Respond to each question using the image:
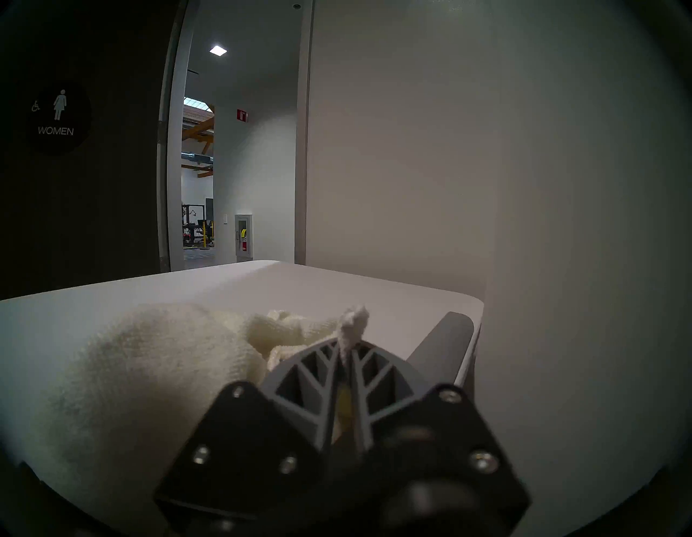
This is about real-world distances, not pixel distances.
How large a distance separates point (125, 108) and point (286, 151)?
2048 mm

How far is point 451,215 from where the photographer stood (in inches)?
20.50

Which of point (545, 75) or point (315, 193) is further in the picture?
point (315, 193)

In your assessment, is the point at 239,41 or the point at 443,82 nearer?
the point at 443,82

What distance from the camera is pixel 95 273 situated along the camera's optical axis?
88.9 cm

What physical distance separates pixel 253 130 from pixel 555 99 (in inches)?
138.56

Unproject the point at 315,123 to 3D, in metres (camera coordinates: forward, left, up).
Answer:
(0.676, 0.079, 0.391)

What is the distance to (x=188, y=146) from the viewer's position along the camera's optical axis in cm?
401.1

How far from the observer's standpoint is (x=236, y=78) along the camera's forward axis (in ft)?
8.675

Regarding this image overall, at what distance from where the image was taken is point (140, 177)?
3.293 ft

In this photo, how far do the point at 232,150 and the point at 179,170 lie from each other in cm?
252.5

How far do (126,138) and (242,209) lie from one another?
247.8 cm

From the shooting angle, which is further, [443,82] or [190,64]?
[190,64]

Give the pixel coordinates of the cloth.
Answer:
[157, 360]

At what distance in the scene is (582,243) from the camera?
0.630 feet

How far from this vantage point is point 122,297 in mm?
285

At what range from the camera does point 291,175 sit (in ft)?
9.200

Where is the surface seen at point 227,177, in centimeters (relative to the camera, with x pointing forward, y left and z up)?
(345.6, 161.6, 126.6)

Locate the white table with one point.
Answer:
(337, 285)
